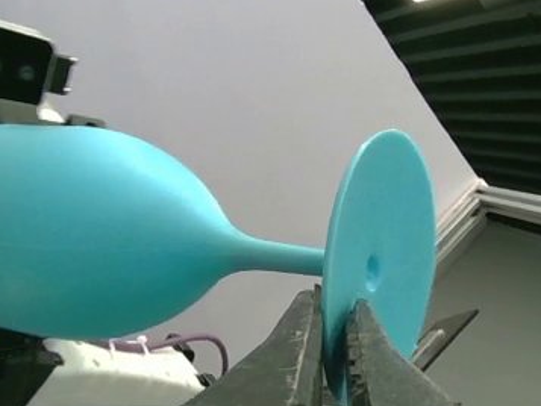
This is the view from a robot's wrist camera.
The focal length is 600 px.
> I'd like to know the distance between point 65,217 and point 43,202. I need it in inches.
About 0.4 inches.
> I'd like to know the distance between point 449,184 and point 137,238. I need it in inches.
About 33.3 inches.
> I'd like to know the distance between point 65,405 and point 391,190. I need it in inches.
About 14.9 inches.
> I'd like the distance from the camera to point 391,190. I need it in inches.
It's roughly 6.2 inches from the lens.
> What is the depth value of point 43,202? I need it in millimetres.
The camera is 198 millimetres from point 43,202.
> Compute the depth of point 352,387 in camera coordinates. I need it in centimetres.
It's 9.9 centimetres away.
